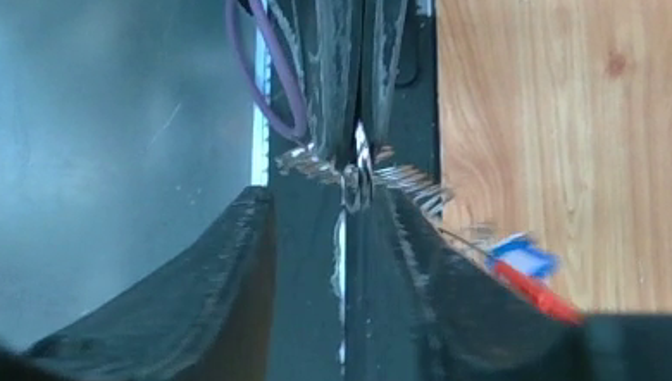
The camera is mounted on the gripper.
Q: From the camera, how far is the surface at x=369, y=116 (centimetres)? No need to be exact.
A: About 14 centimetres from the camera.
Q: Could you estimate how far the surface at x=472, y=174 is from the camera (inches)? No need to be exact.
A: Close to 19 inches.
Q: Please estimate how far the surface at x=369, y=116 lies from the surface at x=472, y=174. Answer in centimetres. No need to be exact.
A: About 35 centimetres apart.
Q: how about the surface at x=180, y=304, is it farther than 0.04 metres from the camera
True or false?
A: true
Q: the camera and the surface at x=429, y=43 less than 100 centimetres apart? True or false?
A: true
